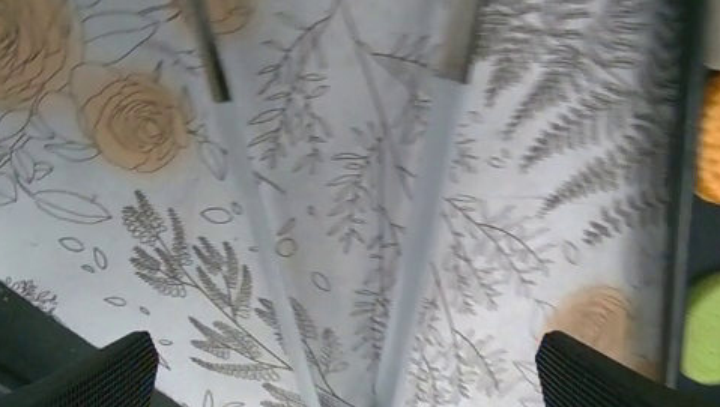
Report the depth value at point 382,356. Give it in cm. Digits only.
21.9
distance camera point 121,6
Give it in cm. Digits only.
17.4
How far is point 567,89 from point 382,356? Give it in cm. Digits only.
10.7
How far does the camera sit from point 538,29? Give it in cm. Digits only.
20.3
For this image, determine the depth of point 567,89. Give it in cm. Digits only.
21.1
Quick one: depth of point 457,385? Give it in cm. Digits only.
23.0
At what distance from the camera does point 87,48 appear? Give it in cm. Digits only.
17.4
